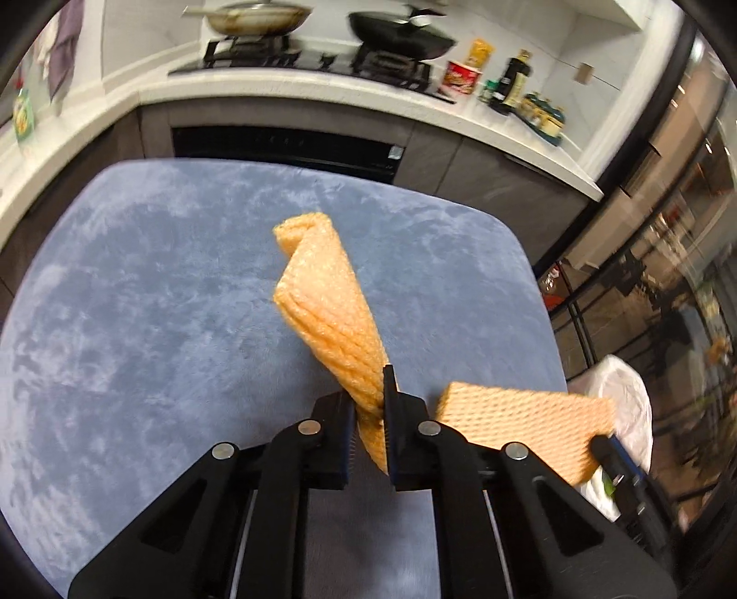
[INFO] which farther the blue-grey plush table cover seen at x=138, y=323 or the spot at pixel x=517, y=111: The spot at pixel x=517, y=111.
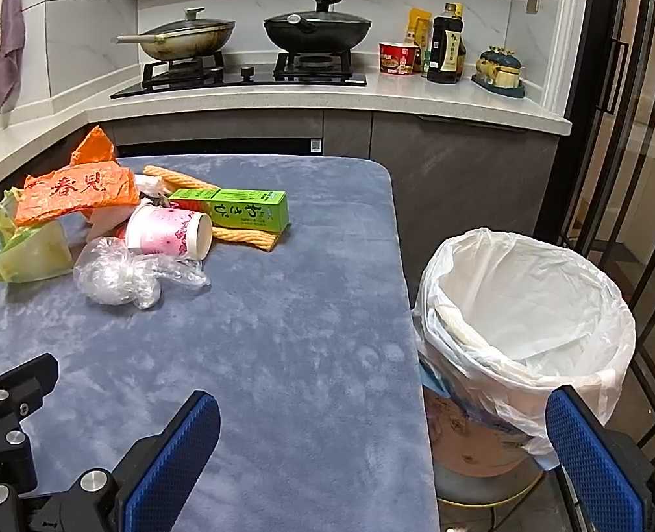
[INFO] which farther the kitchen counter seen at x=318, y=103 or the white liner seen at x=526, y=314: The kitchen counter.
